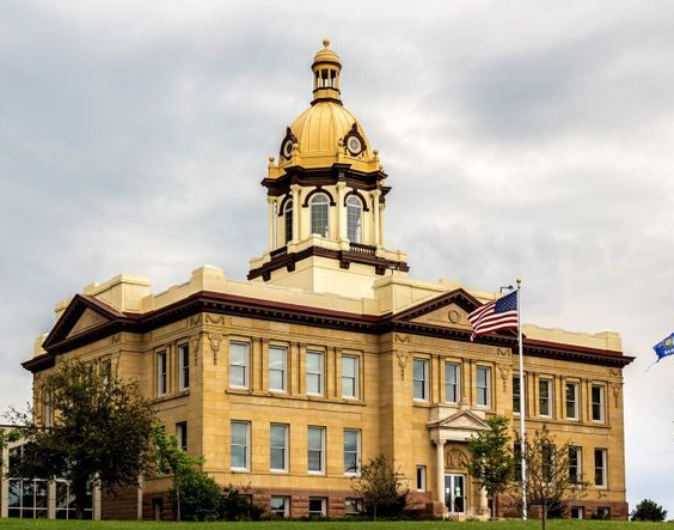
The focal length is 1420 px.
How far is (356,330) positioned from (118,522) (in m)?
25.6

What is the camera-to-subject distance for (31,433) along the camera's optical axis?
220 feet

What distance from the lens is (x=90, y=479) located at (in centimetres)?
6849

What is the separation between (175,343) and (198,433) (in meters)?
5.50

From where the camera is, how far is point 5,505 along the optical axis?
76.3 meters

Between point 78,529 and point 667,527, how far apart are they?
25.1 m

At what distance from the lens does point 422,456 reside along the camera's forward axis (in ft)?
257

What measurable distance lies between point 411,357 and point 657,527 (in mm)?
21993

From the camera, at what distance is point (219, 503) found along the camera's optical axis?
6754 centimetres

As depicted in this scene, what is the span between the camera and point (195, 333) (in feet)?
237

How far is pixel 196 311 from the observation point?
72252mm

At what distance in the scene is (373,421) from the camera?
78165mm

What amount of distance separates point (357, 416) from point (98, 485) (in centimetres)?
1639

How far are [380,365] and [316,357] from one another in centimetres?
420

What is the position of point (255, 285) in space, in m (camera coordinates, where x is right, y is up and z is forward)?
(-4.29, -1.07, 74.66)

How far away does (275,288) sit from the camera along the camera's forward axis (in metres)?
75.4

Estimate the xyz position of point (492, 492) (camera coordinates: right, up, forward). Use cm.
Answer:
(790, -1151, 7230)

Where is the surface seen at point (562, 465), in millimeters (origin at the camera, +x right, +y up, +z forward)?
(8560, -7629, 54186)
